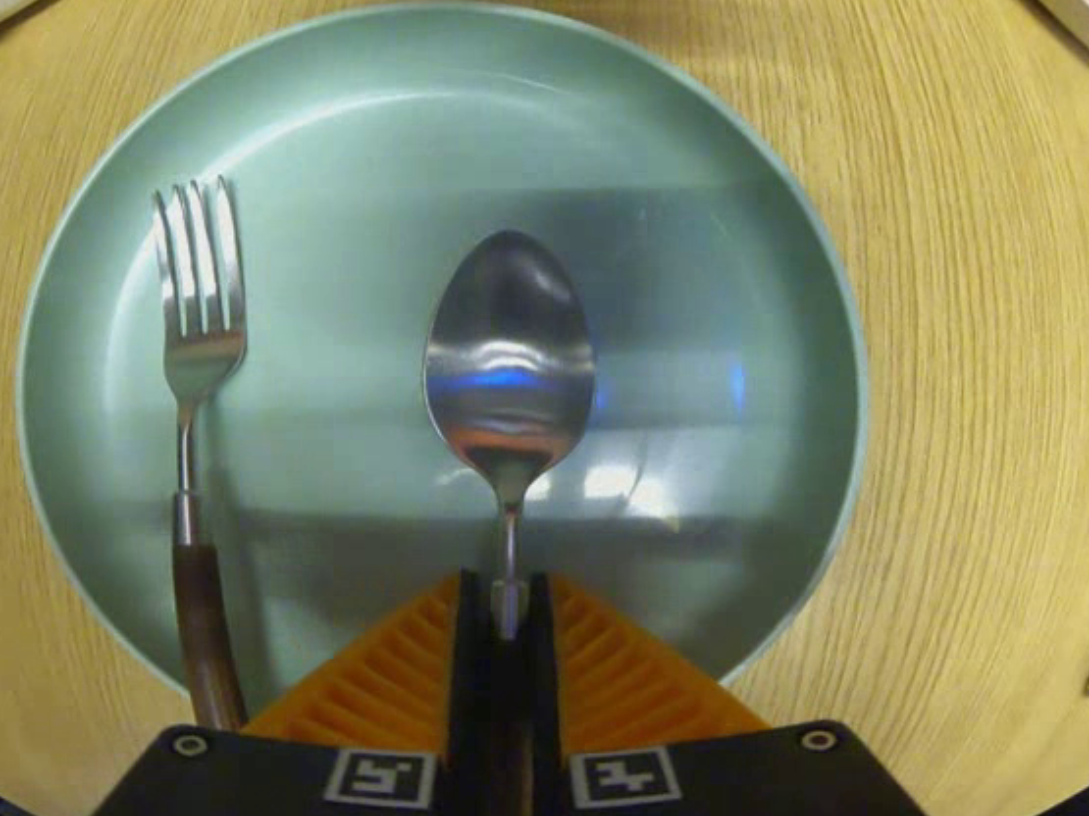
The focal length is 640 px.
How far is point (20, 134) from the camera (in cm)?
18.0
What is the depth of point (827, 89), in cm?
17.0
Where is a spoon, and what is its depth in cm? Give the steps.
Position in the image: (509, 369)
Opposite edges: (442, 434), (583, 434)
Apparent size = 583 - 442 = 141 px
Physical size ≈ 3.2 cm
Distance from the camera = focal length × physical size / apparent size = 640 × 3.2 / 141 = 14.5 cm
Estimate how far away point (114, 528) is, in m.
0.141
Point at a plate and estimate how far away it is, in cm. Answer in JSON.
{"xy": [336, 102], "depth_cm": 15.9}
